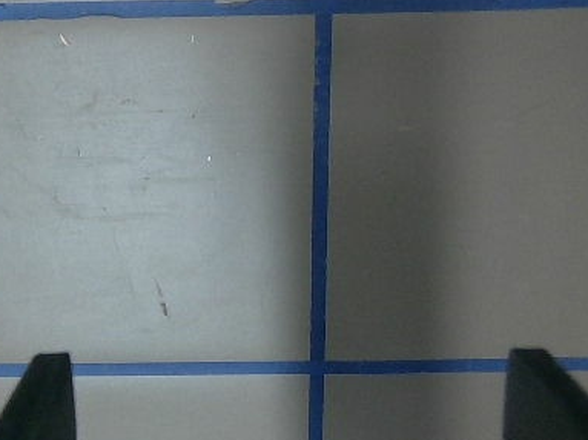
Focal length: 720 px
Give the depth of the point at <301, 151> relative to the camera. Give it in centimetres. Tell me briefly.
From where the picture was taken, the point at <301, 151> is about 44.6 cm away.
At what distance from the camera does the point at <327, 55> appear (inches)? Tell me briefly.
In this image, the depth of the point at <327, 55> is roughly 16.8 in.
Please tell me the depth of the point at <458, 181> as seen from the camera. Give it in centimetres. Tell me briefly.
The point at <458, 181> lies at roughly 45.9 cm from the camera.
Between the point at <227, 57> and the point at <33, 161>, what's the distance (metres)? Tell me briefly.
The distance of the point at <227, 57> from the point at <33, 161> is about 0.139 m.
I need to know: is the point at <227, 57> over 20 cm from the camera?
Yes
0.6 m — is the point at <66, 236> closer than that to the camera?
Yes
